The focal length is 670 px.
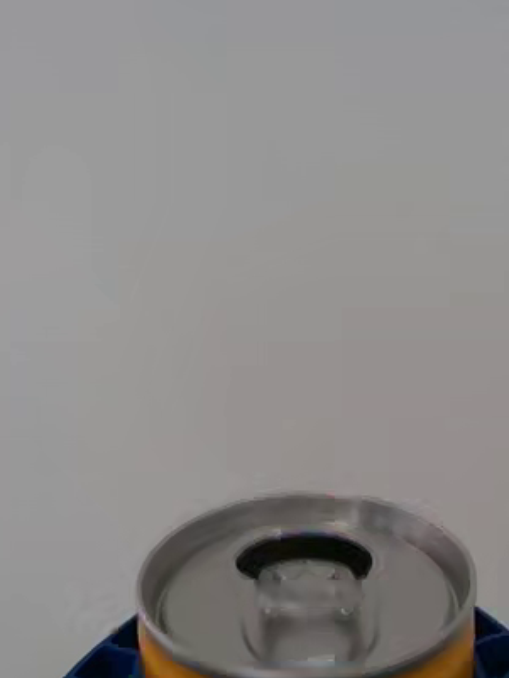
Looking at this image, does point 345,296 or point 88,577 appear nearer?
point 345,296

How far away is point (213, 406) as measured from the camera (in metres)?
0.281

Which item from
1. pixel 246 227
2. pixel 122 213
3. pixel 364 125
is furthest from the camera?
pixel 122 213

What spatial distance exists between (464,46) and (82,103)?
155 mm

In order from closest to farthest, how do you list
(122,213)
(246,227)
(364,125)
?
(364,125) < (246,227) < (122,213)

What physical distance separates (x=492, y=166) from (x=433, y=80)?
0.119 feet

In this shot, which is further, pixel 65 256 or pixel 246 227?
pixel 65 256

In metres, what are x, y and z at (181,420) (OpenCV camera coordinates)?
(-0.031, 0.036, 0.288)

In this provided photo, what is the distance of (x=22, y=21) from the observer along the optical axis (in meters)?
0.302

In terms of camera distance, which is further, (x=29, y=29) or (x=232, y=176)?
(x=29, y=29)

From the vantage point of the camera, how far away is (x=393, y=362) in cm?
24.9

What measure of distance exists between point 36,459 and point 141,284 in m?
0.103

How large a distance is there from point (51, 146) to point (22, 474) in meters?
0.152

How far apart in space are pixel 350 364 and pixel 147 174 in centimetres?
11.4

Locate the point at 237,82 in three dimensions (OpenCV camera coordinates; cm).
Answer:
(-0.6, -9.6, 26.5)

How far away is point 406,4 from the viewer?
0.238 meters

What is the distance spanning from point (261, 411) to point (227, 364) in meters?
0.024

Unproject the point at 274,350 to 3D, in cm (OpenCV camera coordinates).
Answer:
(0.8, 0.5, 26.8)

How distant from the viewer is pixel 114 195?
292mm

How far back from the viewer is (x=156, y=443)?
11.57 inches

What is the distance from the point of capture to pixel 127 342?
0.295 meters

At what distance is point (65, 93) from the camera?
0.973 ft

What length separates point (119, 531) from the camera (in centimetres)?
30.6
